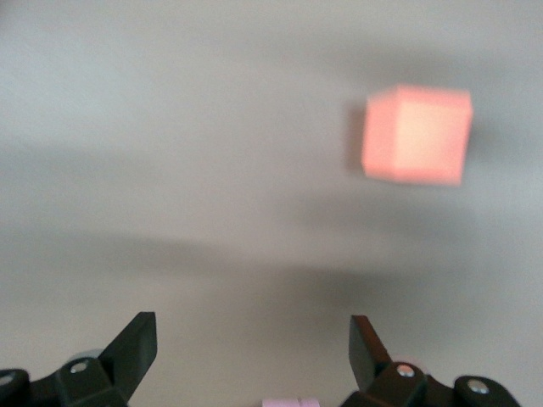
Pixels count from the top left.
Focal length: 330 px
Which way is the orange block at (417, 126) from the fingertips, left or right, and how far in metres?
Answer:
The side-to-side move that centers the gripper on the orange block at (417, 126) is 0.117 m to the right.
